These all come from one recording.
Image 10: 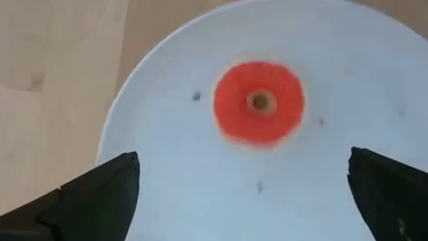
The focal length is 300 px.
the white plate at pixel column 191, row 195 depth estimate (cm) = 18.1
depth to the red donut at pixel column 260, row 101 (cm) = 15.5
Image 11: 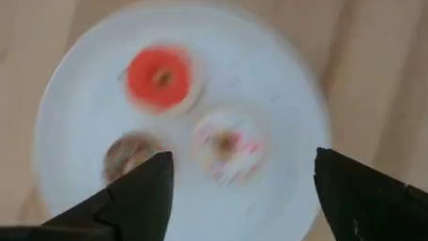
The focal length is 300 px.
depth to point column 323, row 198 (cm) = 10.0
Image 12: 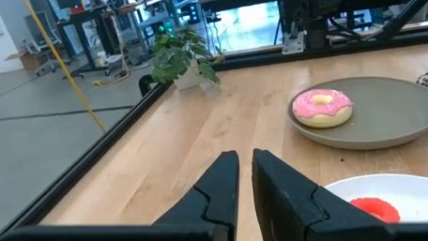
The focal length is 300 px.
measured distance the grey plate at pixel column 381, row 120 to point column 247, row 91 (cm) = 27.2
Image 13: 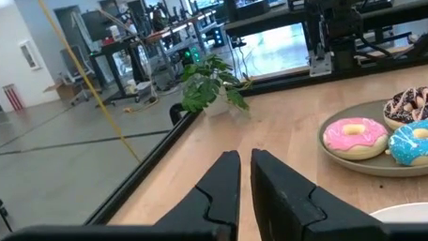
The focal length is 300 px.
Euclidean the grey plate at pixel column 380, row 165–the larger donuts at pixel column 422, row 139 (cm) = 5.9
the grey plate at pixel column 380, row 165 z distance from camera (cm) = 39.2
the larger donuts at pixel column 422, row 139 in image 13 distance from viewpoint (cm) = 36.0
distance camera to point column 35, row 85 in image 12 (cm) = 437.3
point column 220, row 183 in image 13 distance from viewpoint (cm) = 7.9
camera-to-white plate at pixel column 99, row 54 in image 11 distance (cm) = 21.5
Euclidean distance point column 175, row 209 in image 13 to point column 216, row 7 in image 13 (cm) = 478.0
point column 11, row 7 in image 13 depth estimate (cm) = 475.6
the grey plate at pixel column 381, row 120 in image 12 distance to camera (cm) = 42.3
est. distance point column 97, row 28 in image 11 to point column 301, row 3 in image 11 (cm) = 14.3
